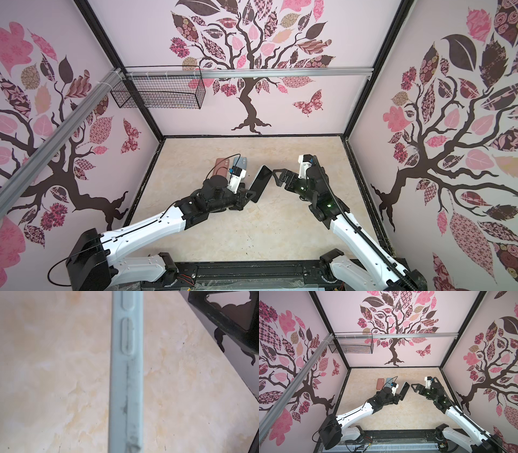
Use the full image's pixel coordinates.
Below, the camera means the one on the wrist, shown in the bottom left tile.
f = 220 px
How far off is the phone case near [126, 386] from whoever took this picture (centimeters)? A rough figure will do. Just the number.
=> 6
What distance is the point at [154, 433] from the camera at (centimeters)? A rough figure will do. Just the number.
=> 36
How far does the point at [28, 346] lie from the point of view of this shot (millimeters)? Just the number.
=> 304
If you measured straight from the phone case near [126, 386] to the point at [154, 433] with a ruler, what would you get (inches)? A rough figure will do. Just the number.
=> 12
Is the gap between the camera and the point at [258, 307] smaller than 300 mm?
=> Yep.
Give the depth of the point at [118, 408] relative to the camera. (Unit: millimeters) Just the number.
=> 64
